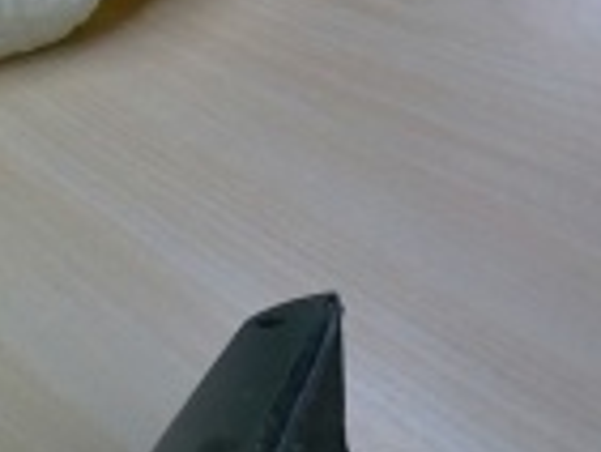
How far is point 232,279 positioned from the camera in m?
0.184

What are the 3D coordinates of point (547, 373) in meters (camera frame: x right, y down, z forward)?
(0.042, 0.025, 0.151)

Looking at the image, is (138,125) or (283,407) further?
(138,125)

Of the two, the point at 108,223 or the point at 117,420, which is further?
the point at 108,223

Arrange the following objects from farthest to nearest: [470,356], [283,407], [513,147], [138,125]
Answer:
[138,125], [513,147], [470,356], [283,407]

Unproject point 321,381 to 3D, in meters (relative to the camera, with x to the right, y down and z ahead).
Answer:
(0.002, 0.015, 0.091)

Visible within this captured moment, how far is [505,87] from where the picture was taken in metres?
0.203

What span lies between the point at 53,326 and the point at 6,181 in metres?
0.047

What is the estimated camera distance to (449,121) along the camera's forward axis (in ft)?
0.655

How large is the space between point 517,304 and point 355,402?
0.111 feet

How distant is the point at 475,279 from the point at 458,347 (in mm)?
15

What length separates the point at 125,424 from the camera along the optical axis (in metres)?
0.167

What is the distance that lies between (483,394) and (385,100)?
82mm

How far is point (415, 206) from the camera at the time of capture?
0.185 metres

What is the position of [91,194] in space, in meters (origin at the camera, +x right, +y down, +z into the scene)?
(-0.043, -0.006, 0.211)

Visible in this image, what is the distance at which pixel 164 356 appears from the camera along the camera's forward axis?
175 millimetres

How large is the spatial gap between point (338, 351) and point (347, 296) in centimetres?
7.4

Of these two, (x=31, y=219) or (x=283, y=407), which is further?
(x=31, y=219)

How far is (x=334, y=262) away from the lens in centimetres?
18.0

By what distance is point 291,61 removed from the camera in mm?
227

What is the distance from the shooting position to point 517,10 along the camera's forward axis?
220mm

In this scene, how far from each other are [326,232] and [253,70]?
0.058 meters

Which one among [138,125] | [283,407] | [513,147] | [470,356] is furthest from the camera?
[138,125]
